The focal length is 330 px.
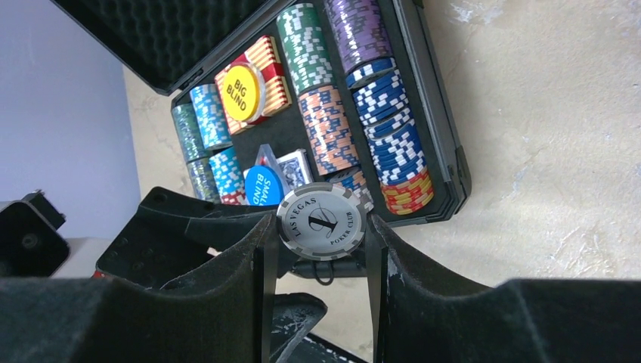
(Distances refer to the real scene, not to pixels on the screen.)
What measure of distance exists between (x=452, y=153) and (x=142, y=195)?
644mm

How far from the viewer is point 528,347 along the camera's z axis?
0.03 m

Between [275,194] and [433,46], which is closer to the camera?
[433,46]

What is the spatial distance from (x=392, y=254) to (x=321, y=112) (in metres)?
0.19

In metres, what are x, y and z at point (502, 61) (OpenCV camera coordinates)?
(0.128, -0.091, 0.237)

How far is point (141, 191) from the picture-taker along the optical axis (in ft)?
2.20

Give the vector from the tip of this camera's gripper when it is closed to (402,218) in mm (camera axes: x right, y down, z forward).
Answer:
(60, 10, 105)

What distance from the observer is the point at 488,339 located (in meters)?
0.04

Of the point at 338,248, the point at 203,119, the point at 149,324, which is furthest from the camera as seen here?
the point at 203,119

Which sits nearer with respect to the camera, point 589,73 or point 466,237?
point 589,73

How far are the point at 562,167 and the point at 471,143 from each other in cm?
6.4

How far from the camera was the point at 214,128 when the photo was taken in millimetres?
362

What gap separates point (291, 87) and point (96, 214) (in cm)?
57.0

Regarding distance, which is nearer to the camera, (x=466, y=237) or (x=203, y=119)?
(x=466, y=237)

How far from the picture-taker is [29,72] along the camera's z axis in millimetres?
544

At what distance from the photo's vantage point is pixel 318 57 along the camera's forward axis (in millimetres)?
261

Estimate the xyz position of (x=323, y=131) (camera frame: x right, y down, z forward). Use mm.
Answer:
(-3, -44, 263)

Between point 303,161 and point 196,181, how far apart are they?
173 mm

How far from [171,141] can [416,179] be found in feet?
1.51

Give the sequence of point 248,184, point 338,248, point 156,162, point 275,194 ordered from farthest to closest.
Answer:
point 156,162, point 248,184, point 275,194, point 338,248

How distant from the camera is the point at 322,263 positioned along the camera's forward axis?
0.36 metres

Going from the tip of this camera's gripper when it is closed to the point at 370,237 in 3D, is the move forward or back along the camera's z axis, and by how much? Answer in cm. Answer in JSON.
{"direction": "back", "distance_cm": 3.3}

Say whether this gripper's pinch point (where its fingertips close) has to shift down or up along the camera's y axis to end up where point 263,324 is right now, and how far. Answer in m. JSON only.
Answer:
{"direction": "down", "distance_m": 0.024}

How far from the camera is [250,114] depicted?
301 mm

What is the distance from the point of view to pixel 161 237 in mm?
200

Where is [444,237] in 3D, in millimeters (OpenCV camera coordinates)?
(104, 45, 291)

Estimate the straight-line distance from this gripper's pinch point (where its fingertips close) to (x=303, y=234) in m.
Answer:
0.01
